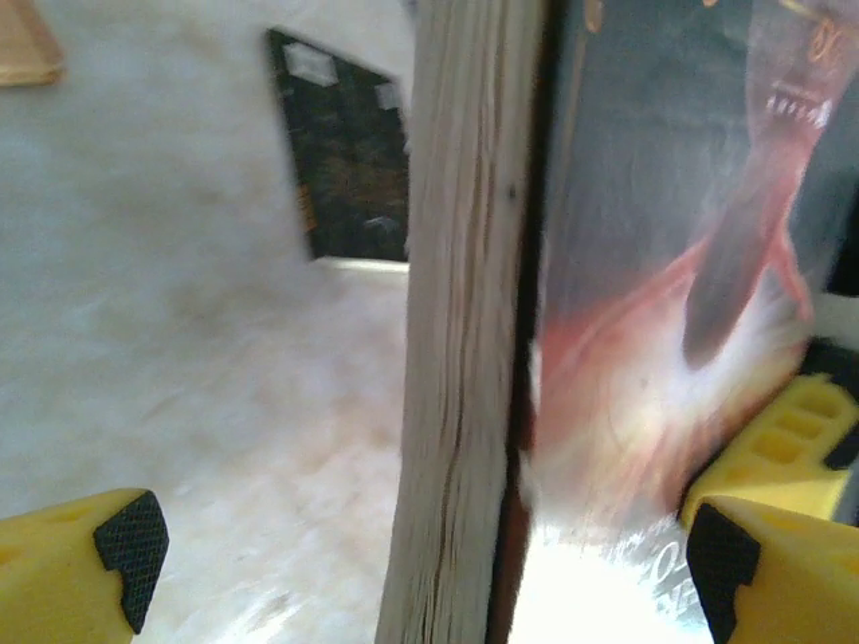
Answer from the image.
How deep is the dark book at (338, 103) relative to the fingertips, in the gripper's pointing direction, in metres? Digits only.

0.437

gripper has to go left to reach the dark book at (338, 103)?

Yes.

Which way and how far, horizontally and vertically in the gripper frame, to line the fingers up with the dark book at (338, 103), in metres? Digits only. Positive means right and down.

[-0.077, -0.044]

